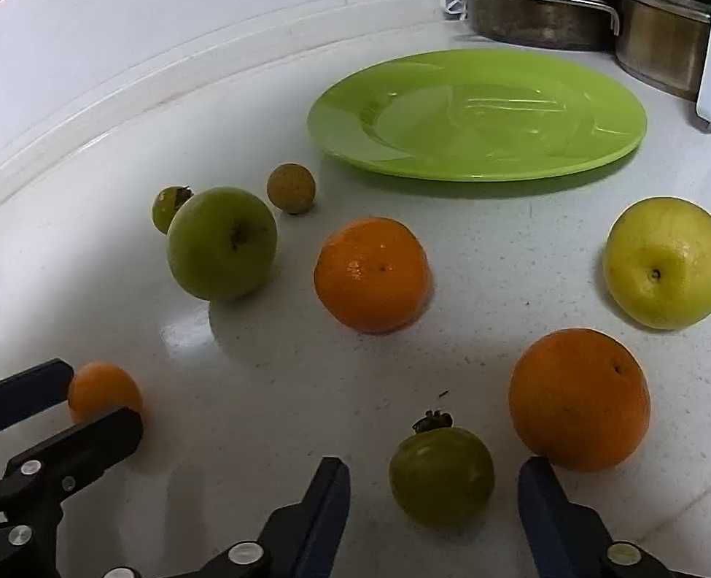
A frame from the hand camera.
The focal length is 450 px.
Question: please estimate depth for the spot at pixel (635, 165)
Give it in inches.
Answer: 8.7 inches

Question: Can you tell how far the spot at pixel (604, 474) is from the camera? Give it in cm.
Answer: 11.2 centimetres

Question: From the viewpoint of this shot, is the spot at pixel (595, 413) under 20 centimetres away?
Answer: Yes

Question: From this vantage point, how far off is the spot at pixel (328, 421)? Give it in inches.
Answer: 5.9 inches

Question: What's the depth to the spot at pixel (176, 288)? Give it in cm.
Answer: 21.9 centimetres

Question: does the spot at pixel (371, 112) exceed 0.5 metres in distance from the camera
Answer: No

